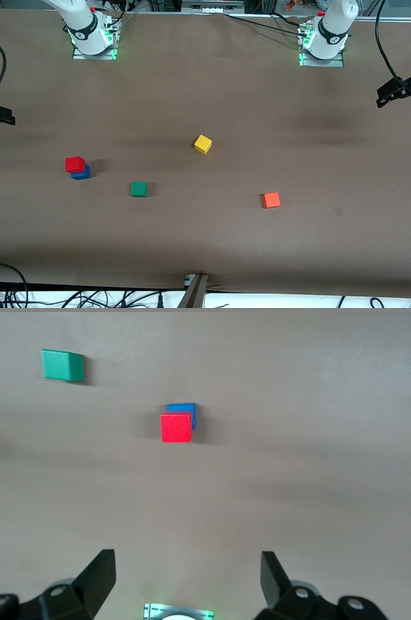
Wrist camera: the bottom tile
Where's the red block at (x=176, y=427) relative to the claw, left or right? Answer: Left
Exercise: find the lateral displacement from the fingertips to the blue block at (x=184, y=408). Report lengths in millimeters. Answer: 28 millimeters left
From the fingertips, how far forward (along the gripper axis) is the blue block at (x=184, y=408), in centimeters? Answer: 31.9 centimeters
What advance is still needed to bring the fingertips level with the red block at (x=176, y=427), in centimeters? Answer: 27.5 centimeters
